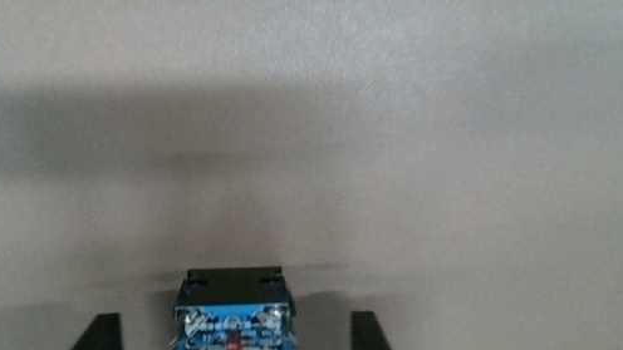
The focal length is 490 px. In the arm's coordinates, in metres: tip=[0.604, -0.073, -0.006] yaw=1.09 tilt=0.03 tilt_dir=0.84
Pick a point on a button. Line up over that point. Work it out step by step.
Button: pixel (230, 345)
Spot straight below the gripper: (235, 329)
Gap right in the picture ~ -0.001 m
Gap up in the picture ~ 0.011 m, after correcting for the viewing angle (in raw pixels, the point is below the landing spot)
Picture right, in the arm's axes = (cos(yaw), sin(yaw)) = (cos(1.09), sin(1.09)) = (0.462, 0.887)
Picture up, in the arm's axes = (-sin(yaw), cos(yaw)) = (-0.887, 0.462)
Move = gap right * picture right + gap up * picture up = -0.001 * (0.462, 0.887) + 0.011 * (-0.887, 0.462) = (-0.010, 0.004) m
Goal = tip + move = (0.604, -0.073) + (-0.010, 0.004) = (0.594, -0.069) m
Distance to move = sqrt((-0.010)**2 + 0.004**2) = 0.011 m
Lined up before moving (within 0.02 m)? 0.011 < 0.02, so yes
